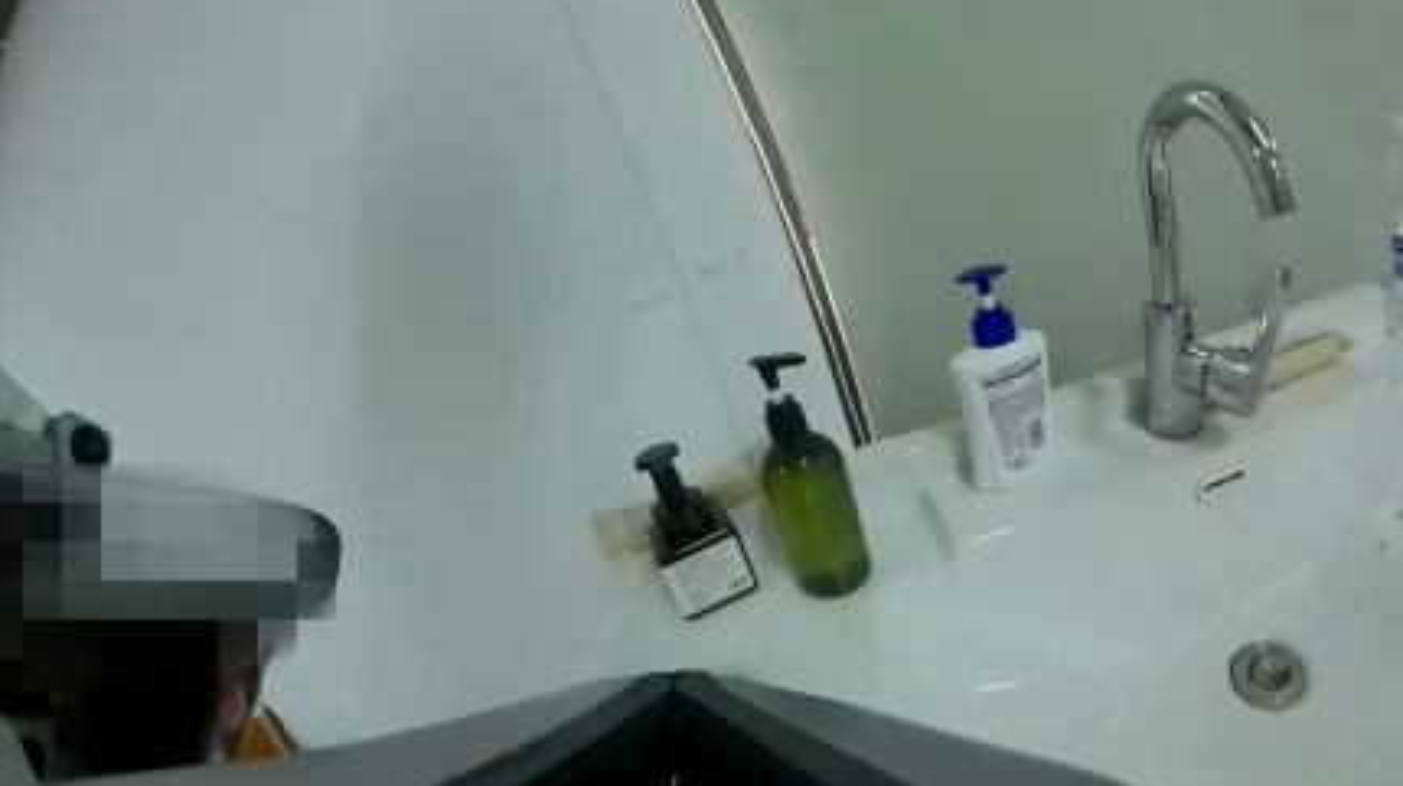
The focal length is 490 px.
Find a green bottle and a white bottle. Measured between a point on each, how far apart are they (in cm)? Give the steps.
Green bottle: pixel (810, 487), depth ≈ 31.9 cm
White bottle: pixel (1000, 389), depth ≈ 31.0 cm
Offset across the image ≈ 15.4 cm
Depth offset = 31.9 − 31.0 = 0.9 cm
Total distance = √(offset across the image² + depth offset²) = √(15.4² + 0.9²) = 15.4 cm
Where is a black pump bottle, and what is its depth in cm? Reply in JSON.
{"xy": [693, 536], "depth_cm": 37.1}
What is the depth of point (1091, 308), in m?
0.378
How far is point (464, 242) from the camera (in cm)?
42.4
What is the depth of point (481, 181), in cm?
40.1
